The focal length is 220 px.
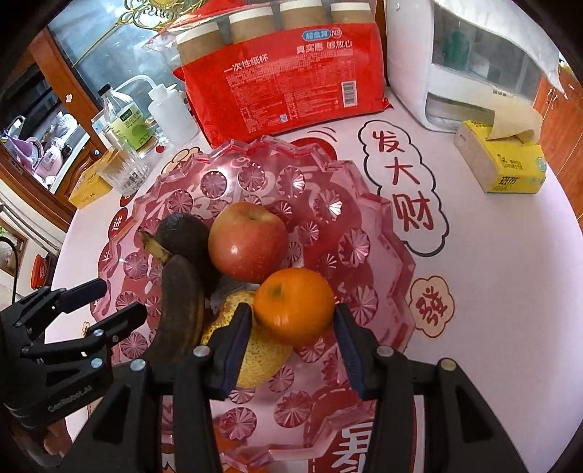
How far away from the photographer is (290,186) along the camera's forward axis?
7.80 inches

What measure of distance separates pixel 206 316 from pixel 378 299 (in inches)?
4.63

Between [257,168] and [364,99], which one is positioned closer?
[257,168]

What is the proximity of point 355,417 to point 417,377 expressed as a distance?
0.050m

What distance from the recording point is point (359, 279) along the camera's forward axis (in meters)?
0.150

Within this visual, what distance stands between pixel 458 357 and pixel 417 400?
0.178 feet

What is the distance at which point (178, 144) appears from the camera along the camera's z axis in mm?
349

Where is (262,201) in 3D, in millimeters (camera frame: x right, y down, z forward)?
(-29, -48, 215)

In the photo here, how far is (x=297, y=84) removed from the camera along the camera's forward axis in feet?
0.745

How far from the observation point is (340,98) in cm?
25.4

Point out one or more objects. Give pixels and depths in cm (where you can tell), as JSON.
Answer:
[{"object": "blackened banana", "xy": [180, 309], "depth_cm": 13.5}, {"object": "white appliance", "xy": [458, 61]}, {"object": "pink glass fruit bowl", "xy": [378, 232]}, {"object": "red apple", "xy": [247, 241], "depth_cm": 16.1}, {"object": "dark avocado", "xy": [180, 232], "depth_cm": 17.0}, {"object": "yellow pear", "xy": [254, 360], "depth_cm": 12.2}]

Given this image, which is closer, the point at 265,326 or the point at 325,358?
the point at 265,326

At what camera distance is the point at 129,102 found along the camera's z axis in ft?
0.917

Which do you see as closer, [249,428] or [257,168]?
[249,428]

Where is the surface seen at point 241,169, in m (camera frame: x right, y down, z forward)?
(-0.050, -0.081, 0.208)

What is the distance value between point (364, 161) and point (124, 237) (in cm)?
29.1

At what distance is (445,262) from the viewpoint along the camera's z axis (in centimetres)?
18.0

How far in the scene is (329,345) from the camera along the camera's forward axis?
0.476ft
